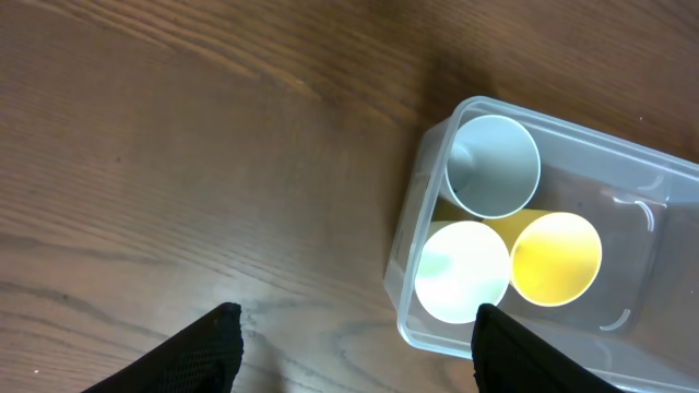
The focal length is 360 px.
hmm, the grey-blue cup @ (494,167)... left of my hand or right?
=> Right.
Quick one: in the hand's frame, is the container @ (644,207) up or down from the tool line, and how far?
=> 11.0 cm down.
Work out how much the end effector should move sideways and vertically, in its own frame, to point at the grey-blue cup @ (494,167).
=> 12.6 cm to the right, 4.5 cm down.
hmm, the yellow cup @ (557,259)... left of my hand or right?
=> Right.
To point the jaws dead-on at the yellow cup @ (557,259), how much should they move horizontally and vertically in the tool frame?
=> 16.7 cm to the right, 10.1 cm down.
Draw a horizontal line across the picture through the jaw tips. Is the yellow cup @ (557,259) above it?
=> Yes.
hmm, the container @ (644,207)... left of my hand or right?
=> Right.
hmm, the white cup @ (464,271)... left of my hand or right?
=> Right.
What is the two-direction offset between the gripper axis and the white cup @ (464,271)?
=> 8.4 cm to the right, 9.7 cm down.
